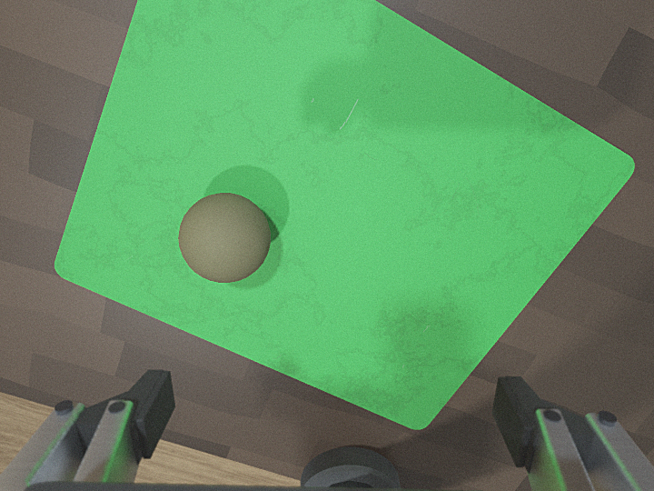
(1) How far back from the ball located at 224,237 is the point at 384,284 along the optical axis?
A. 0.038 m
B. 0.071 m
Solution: B
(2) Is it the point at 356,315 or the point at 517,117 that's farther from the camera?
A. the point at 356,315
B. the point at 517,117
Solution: A
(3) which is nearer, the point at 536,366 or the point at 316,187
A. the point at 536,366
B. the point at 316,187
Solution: B
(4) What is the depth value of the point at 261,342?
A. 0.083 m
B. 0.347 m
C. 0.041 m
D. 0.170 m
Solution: B
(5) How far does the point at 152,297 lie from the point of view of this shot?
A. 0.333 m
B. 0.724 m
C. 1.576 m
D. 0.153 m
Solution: A
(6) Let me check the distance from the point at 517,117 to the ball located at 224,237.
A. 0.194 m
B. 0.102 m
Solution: A
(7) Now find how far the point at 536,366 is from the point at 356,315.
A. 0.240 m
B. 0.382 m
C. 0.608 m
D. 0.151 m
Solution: D
